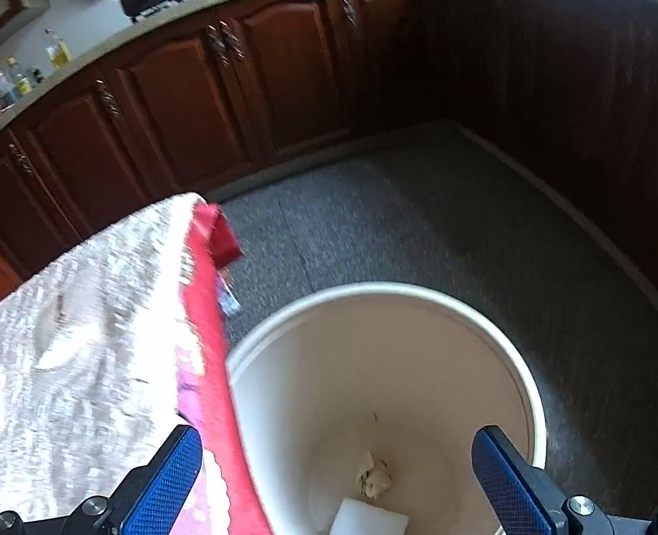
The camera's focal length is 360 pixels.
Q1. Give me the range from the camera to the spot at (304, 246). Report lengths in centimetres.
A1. It's about 112 centimetres away.

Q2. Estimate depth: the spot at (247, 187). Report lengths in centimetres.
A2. I'd say 139 centimetres.

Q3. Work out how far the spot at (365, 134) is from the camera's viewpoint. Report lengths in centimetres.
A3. The camera is 142 centimetres from the spot at (365, 134).

